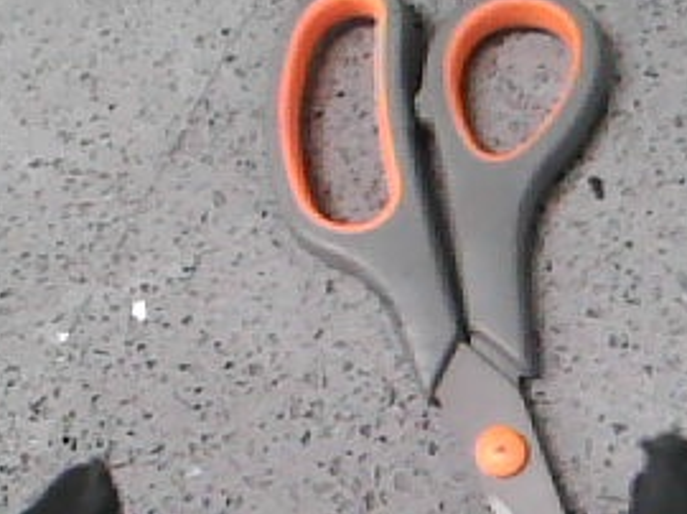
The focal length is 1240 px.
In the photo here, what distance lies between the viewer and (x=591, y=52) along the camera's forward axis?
0.267 meters

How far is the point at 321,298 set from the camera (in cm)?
26.7

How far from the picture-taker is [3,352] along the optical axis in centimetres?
27.8

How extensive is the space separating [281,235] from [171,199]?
1.14 inches

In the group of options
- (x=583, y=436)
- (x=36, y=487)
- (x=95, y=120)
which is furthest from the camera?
(x=95, y=120)

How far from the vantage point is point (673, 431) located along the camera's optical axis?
238mm

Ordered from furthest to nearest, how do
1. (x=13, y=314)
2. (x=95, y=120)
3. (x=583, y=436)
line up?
(x=95, y=120)
(x=13, y=314)
(x=583, y=436)

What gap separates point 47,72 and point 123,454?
10.5 centimetres

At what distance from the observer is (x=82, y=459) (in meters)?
0.263

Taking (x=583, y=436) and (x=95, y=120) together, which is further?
(x=95, y=120)

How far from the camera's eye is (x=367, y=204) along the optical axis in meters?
0.276

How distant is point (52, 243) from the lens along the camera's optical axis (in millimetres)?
289

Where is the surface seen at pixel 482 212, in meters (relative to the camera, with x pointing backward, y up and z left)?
(-0.258, 0.009, -0.029)

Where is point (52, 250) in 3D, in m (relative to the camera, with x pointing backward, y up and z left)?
(-0.288, 0.002, 0.067)

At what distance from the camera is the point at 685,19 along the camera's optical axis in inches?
11.03

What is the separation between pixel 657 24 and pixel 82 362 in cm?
14.9

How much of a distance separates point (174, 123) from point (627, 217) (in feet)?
0.359

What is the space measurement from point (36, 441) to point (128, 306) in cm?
3.4

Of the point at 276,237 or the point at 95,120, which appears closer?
the point at 276,237

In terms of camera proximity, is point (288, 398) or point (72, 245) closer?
point (288, 398)

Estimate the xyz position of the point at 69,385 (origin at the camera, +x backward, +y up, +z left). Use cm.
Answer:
(-27.1, -2.7, 5.9)

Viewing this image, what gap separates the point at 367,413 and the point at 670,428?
60 mm

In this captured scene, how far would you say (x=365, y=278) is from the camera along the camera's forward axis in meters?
0.260
